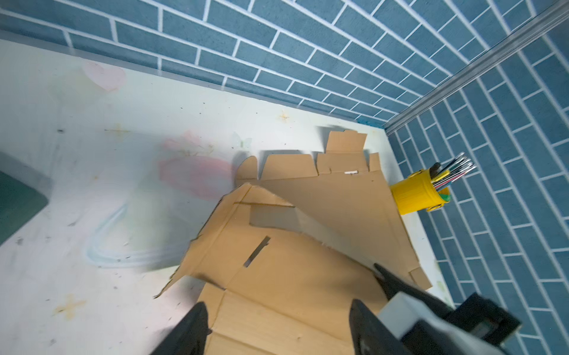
Point column 346, row 135 closer than point column 149, row 127?
Answer: no
Point column 494, row 148 closer than point column 64, row 281?
Answer: no
Point column 465, row 144 closer than point column 339, row 57?
Answer: no
Compute the depth of point column 269, row 87 in camera coordinates. Answer in a sentence.
Answer: The camera sees point column 269, row 87 at a depth of 0.489 m.
